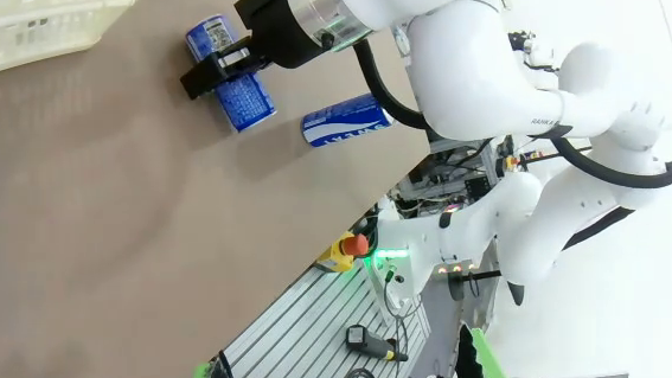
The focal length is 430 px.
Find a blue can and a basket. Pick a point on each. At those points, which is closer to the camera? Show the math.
Blue can: at (354, 117), depth: about 56.2 cm
Basket: at (5, 12), depth: about 19.6 cm
Depths: 19.6 < 56.2
Closer to the camera: basket
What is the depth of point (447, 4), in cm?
28.2
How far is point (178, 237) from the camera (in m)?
0.418
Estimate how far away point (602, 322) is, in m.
3.176
